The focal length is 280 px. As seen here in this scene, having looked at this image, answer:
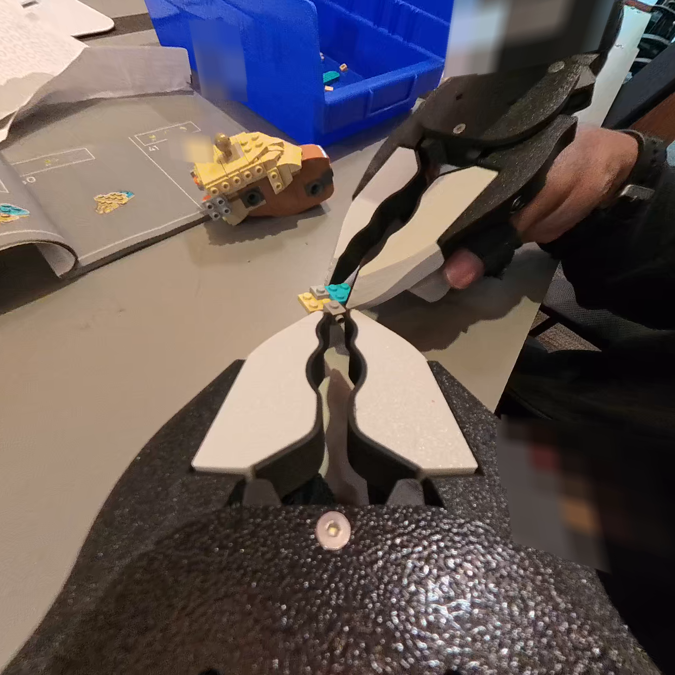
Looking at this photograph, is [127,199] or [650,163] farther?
[127,199]

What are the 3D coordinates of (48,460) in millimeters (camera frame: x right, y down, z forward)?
(-139, 59, 136)

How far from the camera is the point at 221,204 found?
7.65 inches

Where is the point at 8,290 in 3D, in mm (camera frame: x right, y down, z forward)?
(-200, -28, 173)

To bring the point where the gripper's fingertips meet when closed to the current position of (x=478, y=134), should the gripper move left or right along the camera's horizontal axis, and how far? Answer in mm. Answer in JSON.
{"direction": "right", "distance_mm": 68}

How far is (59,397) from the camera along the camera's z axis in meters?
0.149

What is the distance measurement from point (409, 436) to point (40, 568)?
16.5 cm

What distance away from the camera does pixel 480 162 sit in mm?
135

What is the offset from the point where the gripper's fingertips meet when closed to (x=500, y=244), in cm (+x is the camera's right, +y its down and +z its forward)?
(8.3, -3.6, 0.1)

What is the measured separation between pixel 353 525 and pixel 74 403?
17.3 centimetres

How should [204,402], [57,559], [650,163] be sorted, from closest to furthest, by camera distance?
[204,402] < [57,559] < [650,163]

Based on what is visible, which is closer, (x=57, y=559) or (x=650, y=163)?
(x=57, y=559)

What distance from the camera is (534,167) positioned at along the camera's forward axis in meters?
0.120

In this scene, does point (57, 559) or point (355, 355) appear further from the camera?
point (57, 559)

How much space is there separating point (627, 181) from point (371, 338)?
0.206 meters

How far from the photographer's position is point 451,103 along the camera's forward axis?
15.2 cm

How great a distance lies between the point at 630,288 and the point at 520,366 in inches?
4.29

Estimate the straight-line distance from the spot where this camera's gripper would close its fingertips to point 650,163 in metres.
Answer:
0.216

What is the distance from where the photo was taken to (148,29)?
37.0 centimetres

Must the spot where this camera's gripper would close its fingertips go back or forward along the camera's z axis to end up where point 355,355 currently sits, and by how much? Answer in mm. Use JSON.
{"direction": "back", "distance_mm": 45}

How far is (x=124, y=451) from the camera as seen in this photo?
14.2cm

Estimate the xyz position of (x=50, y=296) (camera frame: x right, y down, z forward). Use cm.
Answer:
(-17.7, -2.5, 17.5)

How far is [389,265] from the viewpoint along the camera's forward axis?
14.1 centimetres

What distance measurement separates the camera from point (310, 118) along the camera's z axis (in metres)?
0.260

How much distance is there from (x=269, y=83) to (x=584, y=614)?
1.225ft

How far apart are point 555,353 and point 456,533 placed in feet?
1.079

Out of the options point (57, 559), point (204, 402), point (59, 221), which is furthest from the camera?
point (59, 221)
